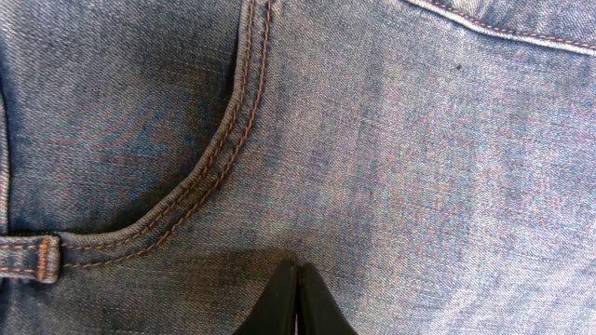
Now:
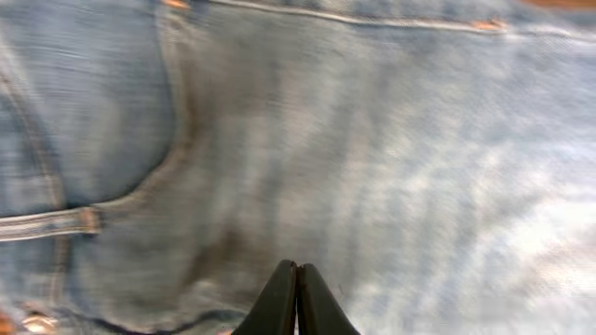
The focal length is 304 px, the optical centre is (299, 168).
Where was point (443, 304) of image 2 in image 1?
out of view
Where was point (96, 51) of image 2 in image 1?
out of view
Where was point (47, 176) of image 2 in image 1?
out of view
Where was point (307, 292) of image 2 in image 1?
on the gripper
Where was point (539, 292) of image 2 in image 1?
out of view
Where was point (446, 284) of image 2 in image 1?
out of view
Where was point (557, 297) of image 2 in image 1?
out of view
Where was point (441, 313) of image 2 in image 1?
out of view
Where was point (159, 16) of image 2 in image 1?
out of view
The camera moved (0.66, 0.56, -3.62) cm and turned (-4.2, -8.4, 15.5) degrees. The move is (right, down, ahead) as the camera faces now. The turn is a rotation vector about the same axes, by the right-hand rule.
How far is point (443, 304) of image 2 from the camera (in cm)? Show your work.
Match in image 1: out of view, so can't triangulate
Estimated depth ≈ 19.9 cm
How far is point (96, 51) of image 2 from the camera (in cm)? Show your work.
Match in image 1: out of view, so can't triangulate
Estimated depth ≈ 16.9 cm
